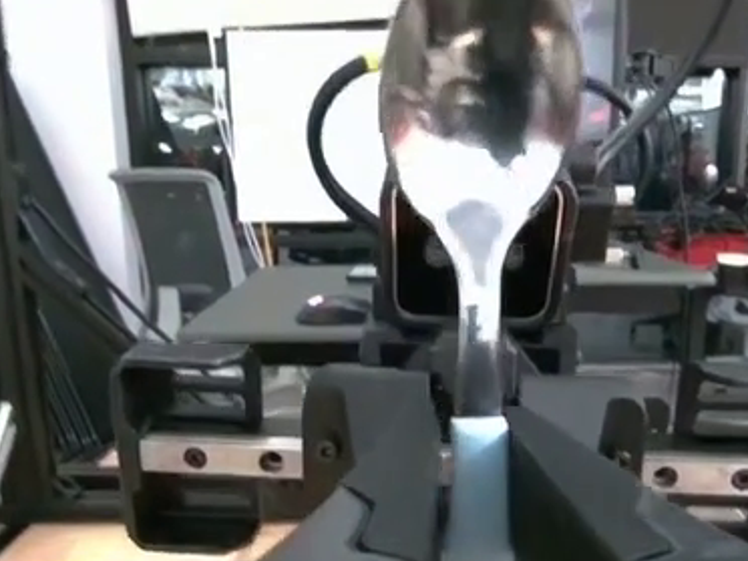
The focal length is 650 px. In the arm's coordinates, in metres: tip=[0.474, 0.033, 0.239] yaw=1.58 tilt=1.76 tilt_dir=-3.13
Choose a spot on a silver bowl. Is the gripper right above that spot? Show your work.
Silver bowl: pixel (483, 57)
Going straight down, the gripper lands at: (486, 426)
Gap right in the picture ≈ -0.002 m
Gap up in the picture ≈ 0.004 m
Picture right, in the arm's axes = (cos(yaw), sin(yaw)) = (cos(1.58), sin(1.58)) = (-0.009, 1.000)
Picture up, in the arm's axes = (-sin(yaw), cos(yaw)) = (-1.000, -0.009)
Move = gap right × picture right + gap up × picture up = -0.002 × (-0.009, 1.000) + 0.004 × (-1.000, -0.009) = (-0.004, -0.002) m
Target = tip + move = (0.474, 0.033) + (-0.004, -0.002) = (0.470, 0.031) m
Length of the move = √((-0.004)² + (-0.002)²) = 0.004 m
Lined up (within 0.02 m)? 0.004 < 0.02, so yes
